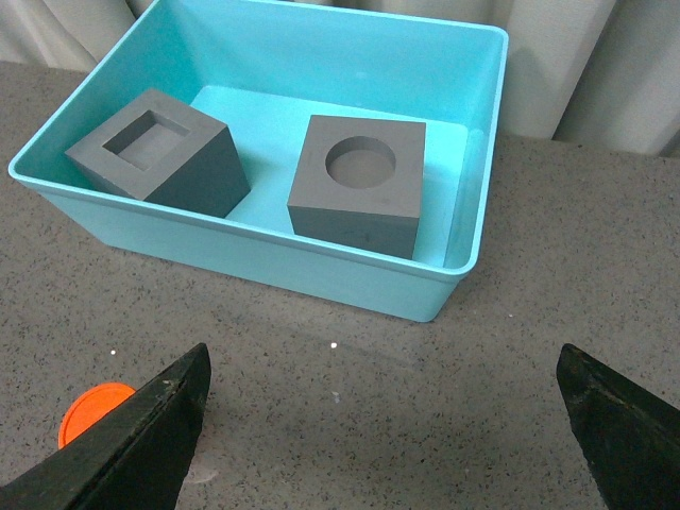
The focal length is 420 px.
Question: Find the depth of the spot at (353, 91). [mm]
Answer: The spot at (353, 91) sits about 432mm away.

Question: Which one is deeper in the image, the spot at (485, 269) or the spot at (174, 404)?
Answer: My answer is the spot at (485, 269).

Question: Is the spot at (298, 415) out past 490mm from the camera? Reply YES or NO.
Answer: NO

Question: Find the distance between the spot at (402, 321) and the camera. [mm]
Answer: Depth: 328mm.

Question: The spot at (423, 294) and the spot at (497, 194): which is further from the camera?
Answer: The spot at (497, 194) is the more distant one.

